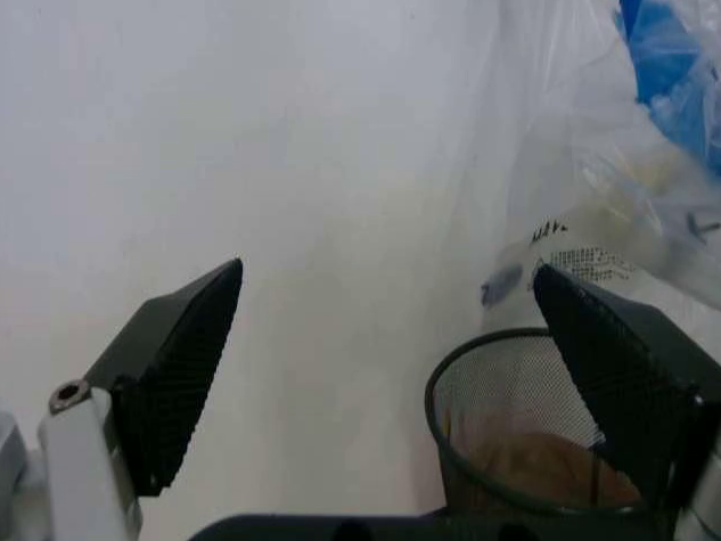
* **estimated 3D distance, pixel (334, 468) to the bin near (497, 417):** 0.226 meters
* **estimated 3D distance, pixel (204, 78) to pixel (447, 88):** 0.262 meters
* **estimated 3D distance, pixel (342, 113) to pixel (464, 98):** 0.145 meters
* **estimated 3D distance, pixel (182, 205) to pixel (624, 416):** 0.395 meters
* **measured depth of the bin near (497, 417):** 0.500 meters
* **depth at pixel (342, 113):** 0.404 meters
